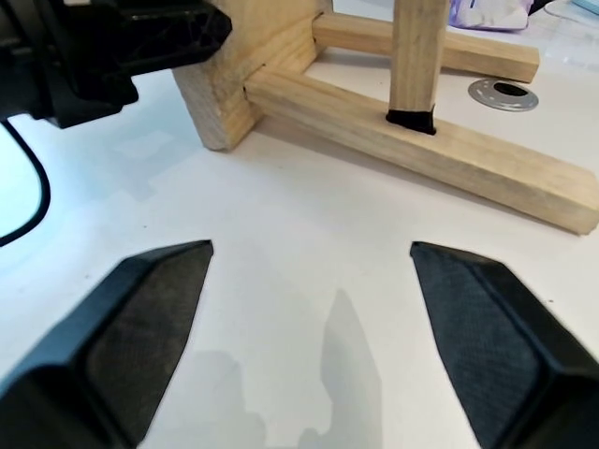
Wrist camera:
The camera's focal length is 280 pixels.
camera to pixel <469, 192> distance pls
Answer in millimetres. 184
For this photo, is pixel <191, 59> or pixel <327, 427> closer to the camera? pixel <327, 427>
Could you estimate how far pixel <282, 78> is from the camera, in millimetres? 216
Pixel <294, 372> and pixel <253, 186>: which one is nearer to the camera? pixel <294, 372>
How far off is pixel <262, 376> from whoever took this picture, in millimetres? 120
